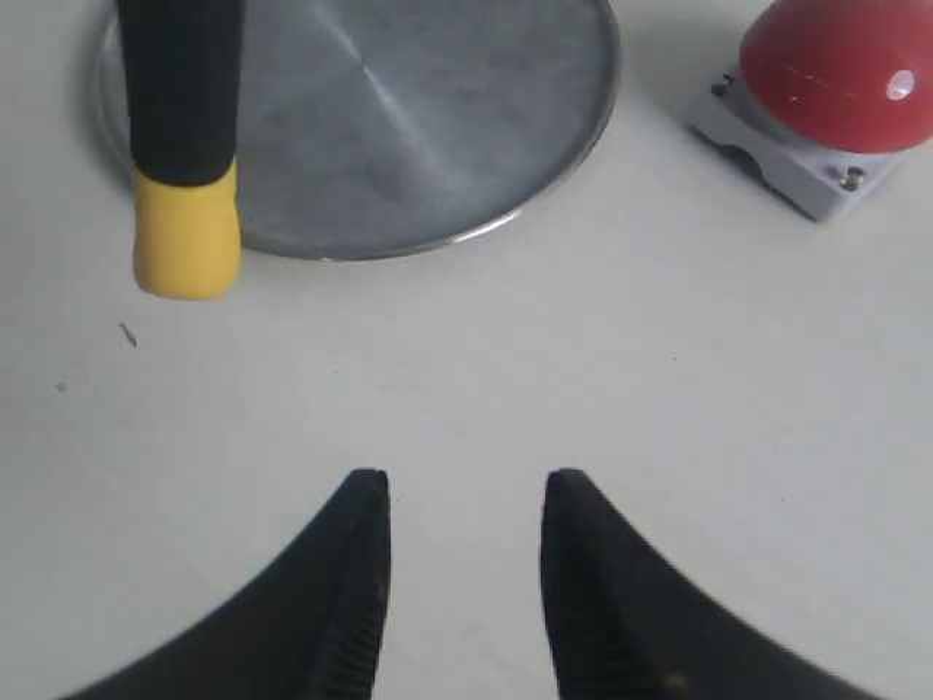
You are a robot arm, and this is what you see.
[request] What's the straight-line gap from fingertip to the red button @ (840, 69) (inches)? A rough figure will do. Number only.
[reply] 10
